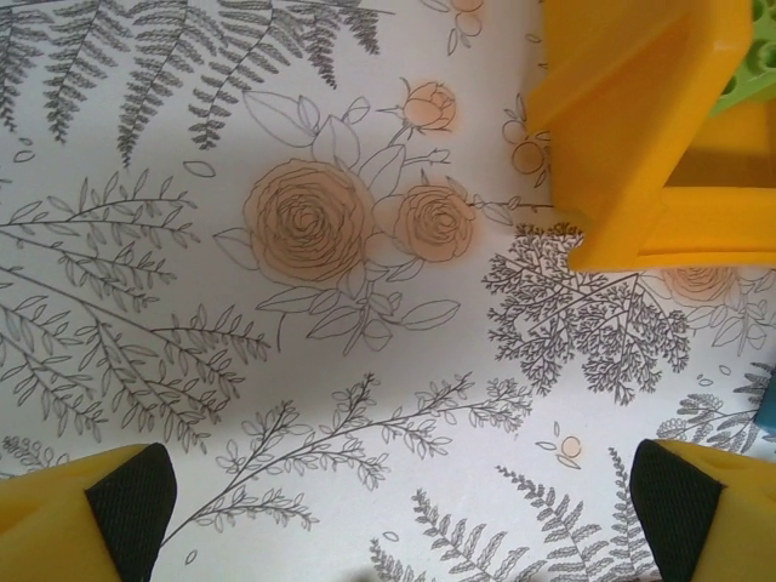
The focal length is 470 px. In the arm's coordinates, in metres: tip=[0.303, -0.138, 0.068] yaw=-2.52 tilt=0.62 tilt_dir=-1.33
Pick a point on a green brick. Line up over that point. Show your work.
Green brick: at (753, 81)
Going straight down, the gripper lands at: (355, 422)
Error right in the image ≈ 0.127 m
Error up in the image ≈ 0.106 m
Image right, in the arm's axes = (cos(yaw), sin(yaw)) = (cos(-2.52), sin(-2.52)) = (-0.813, -0.582)
Image up, in the arm's axes = (-sin(yaw), cos(yaw)) = (0.582, -0.813)
Move = error right · image right + error up · image up = 0.127 · (-0.813, -0.582) + 0.106 · (0.582, -0.813) = (-0.042, -0.160) m
New position = tip + move = (0.303, -0.138) + (-0.042, -0.160) = (0.261, -0.298) m
Length of the move = √((-0.042)² + (-0.160)²) = 0.165 m
Lined up already (within 0.02 m)? 0.165 ≥ 0.02, so no
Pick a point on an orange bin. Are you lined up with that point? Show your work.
Orange bin: at (608, 112)
Going straight down, the gripper lands at: (355, 422)
Error right in the image ≈ 0.063 m
Error up in the image ≈ 0.085 m
Image right, in the arm's axes = (cos(yaw), sin(yaw)) = (cos(-2.52), sin(-2.52)) = (-0.813, -0.582)
Image up, in the arm's axes = (-sin(yaw), cos(yaw)) = (0.582, -0.813)
Move = error right · image right + error up · image up = 0.063 · (-0.813, -0.582) + 0.085 · (0.582, -0.813) = (-0.002, -0.106) m
New position = tip + move = (0.303, -0.138) + (-0.002, -0.106) = (0.301, -0.244) m
Length of the move = √((-0.002)² + (-0.106)²) = 0.106 m
Lined up (within 0.02 m)? 0.106 ≥ 0.02, so no
